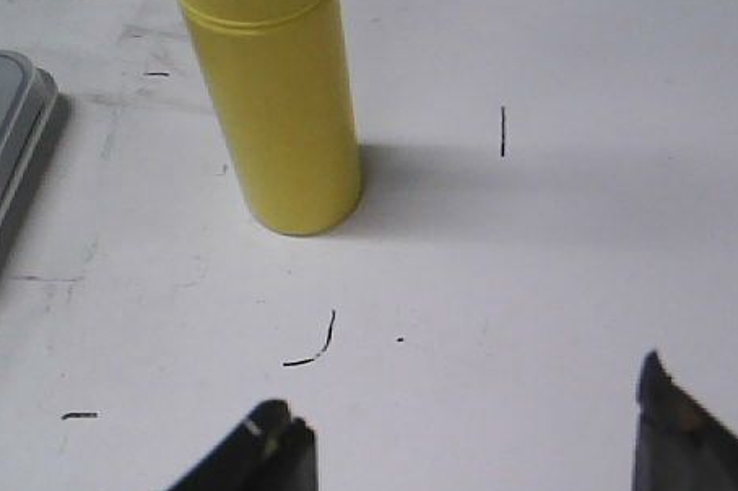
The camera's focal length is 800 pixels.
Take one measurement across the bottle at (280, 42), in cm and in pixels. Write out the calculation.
True span ~ 5.8 cm
Opposite edges: (203, 69), (340, 23)
Apparent span = sqrt((340 - 203)**2 + (69 - 23)**2) = 145 px
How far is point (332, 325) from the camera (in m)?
0.39
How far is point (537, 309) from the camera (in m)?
0.40
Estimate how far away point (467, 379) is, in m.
0.38
